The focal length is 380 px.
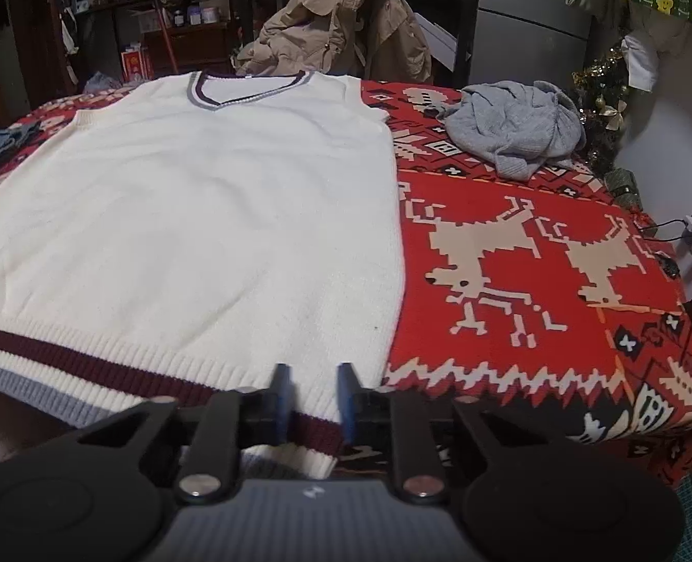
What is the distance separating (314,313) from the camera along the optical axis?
203mm

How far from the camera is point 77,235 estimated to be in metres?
0.24

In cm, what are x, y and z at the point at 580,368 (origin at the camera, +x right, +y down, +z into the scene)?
(13.7, 5.0, 18.7)

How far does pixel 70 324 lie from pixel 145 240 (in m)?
0.08

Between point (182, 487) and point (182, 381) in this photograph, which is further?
point (182, 381)

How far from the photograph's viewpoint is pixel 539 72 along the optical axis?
1269 millimetres

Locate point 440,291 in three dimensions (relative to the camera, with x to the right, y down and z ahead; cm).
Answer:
(5.7, 0.6, 22.6)

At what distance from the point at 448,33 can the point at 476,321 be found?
1.57 meters

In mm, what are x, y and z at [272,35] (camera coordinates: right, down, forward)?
(-221, -803, 1047)

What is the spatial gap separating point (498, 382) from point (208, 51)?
1946 millimetres

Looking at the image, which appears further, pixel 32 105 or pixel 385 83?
pixel 32 105

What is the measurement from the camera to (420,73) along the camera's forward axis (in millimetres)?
1110

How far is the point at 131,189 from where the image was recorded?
292 millimetres

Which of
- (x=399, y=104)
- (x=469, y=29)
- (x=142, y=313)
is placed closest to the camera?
(x=142, y=313)

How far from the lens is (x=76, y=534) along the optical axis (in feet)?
0.11

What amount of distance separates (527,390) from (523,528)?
153mm

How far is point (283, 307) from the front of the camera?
0.673 feet

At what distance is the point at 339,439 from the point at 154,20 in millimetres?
2137

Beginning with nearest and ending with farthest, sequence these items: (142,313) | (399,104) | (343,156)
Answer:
(142,313), (343,156), (399,104)

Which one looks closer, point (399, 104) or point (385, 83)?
point (399, 104)

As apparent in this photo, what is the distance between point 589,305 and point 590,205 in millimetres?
151

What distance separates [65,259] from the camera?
225 millimetres

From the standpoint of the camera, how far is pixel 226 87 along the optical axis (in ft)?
1.69
